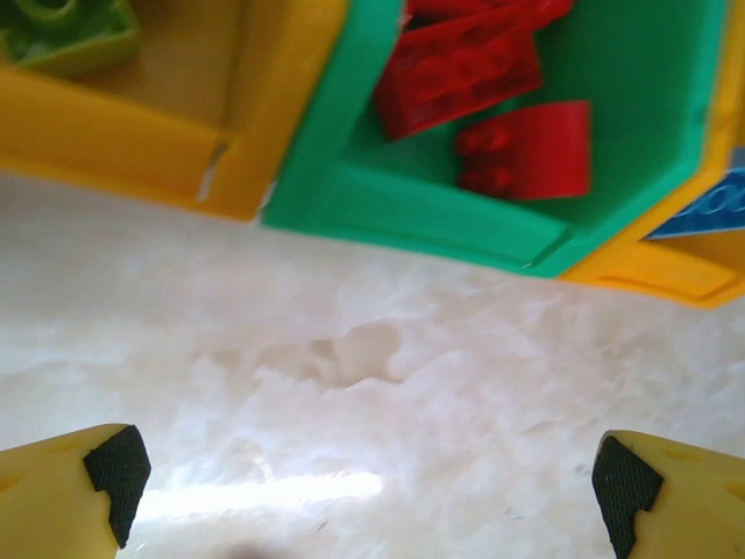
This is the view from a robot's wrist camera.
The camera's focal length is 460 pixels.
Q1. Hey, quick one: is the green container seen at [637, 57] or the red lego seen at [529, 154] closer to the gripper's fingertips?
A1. The red lego.

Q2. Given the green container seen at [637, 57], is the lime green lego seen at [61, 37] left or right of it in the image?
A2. Left.

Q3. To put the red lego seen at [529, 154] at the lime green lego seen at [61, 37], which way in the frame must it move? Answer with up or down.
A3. Up.

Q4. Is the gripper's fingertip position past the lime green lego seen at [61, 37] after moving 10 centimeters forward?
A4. Yep.

